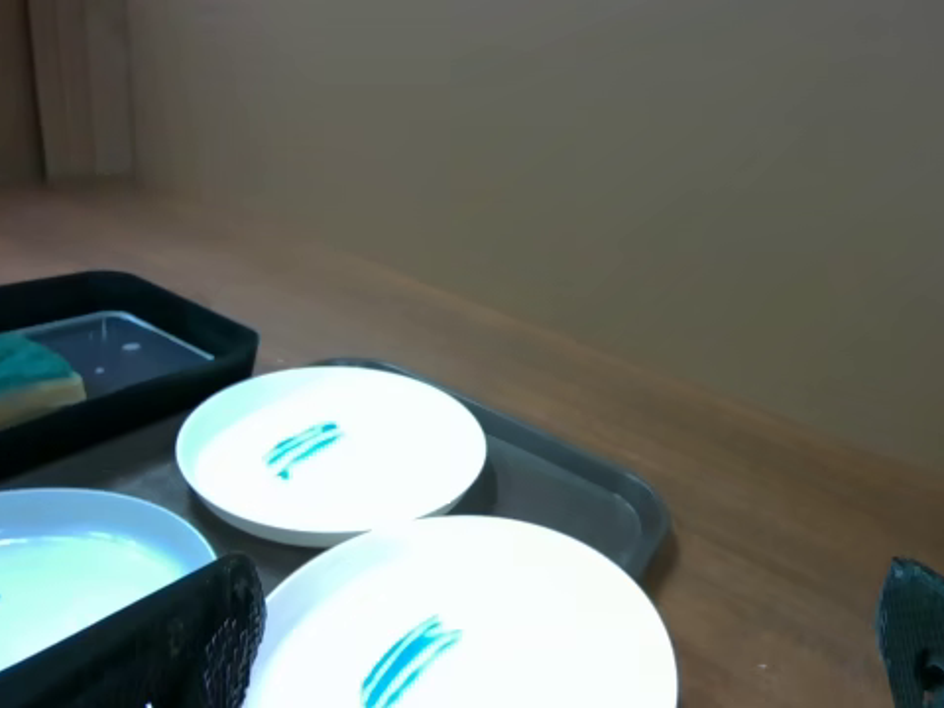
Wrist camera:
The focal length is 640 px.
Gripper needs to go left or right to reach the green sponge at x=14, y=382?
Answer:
Left.
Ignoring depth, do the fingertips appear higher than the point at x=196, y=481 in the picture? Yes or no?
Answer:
No.
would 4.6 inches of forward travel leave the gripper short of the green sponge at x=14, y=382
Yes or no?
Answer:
Yes.
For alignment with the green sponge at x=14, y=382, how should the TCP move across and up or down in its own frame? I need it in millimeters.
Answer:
336 millimeters to the left / 103 millimeters down.
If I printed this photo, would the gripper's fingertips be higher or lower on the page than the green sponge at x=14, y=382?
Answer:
Lower.
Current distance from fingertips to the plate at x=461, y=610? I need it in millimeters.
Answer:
246 millimeters.
